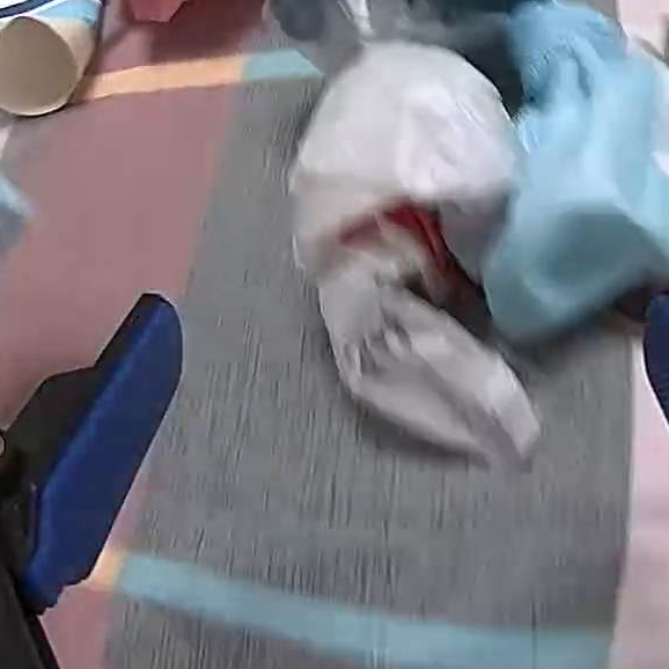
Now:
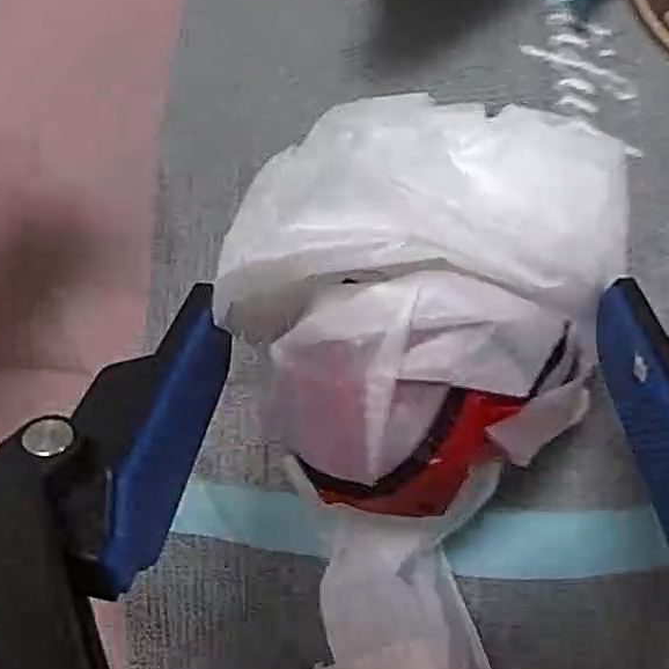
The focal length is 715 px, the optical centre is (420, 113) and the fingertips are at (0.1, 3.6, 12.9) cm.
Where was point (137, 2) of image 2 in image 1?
[170, 187]
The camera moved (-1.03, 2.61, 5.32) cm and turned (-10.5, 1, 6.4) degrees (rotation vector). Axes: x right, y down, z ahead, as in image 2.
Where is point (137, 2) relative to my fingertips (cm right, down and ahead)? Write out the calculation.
In image 1: (170, 187)
Lens distortion: too large to triangulate
Depth: about 21.7 cm
Right of the camera: about -9.2 cm
Down from the camera: about -3.6 cm
Offset = (right, down, depth) - fingertips = (-9.2, -3.6, 21.7) - (0.1, 3.6, 12.9) = (-9.3, -7.2, 8.8) cm
Would the fingertips close on that exact spot? no
